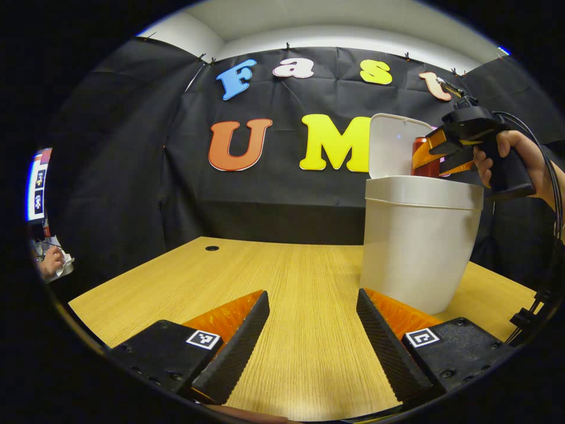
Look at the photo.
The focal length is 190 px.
Query: What depth does the camera see the open white desktop bin located at 419,241 at?
Result: 199 mm
Query: Depth estimate for point 173,160, please.
Result: 765 mm
Query: What distance separates point 272,151 from the camera?
Result: 748 mm
Query: need distance point 385,216 to point 272,151
Result: 612 mm
Query: Which is further off, point 385,216 or point 313,300?
Result: point 313,300
Query: Work out how far point 354,317 is from the camera's viewpoint.
Result: 267 mm
Query: Range to point 161,164?
Result: 754 mm
Query: So how far is point 354,317 from the open white desktop bin located at 419,241?
Result: 193 mm
